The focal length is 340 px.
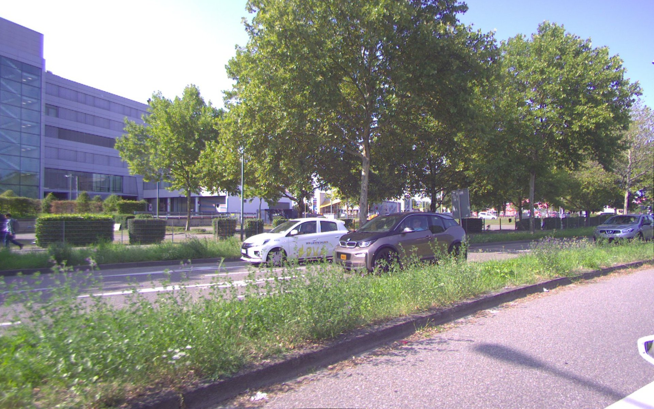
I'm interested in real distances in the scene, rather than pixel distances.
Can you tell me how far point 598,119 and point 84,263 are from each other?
25829 millimetres

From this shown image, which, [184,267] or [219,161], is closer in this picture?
[184,267]

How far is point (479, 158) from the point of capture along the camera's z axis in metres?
23.7

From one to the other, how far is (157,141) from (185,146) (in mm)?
3224

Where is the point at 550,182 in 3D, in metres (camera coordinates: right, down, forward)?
(25.48, -2.72, 38.62)

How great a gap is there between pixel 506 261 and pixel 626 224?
1388cm

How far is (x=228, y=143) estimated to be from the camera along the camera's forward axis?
667 inches

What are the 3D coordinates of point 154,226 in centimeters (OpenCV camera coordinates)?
(-1003, 105, 1927)

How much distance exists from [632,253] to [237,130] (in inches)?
645

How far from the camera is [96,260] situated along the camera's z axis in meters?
10.1

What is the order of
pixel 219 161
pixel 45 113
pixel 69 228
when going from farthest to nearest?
pixel 45 113, pixel 219 161, pixel 69 228

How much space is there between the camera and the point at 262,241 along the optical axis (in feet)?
33.8

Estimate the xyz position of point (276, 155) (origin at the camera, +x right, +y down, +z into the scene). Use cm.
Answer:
(-275, -255, 1742)

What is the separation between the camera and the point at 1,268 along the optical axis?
9.01 meters

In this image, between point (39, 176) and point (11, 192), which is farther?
point (39, 176)

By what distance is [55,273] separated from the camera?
878 centimetres

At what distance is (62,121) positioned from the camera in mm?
62019

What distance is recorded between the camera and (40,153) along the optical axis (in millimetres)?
53946

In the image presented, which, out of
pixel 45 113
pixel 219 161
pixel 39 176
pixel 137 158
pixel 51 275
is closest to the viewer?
pixel 51 275

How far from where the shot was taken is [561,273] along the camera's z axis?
712cm

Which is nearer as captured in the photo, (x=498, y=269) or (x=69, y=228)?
(x=498, y=269)

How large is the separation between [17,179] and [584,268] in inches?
2901

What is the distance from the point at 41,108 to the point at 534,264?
233 ft
